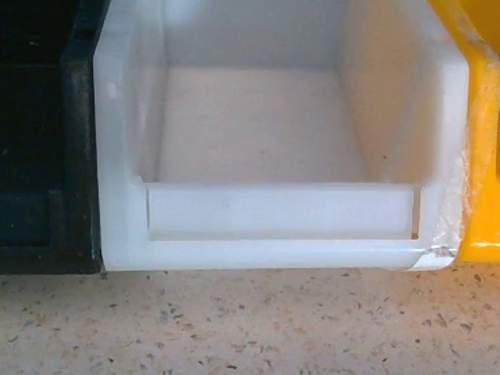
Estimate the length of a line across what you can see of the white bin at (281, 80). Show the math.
Physical size ≈ 11.9 cm
Edges: (95, 94), (466, 94)
Size in the image = 466 - 95 = 371 px
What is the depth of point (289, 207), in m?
0.175
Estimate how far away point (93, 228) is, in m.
0.168
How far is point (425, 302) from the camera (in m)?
0.204
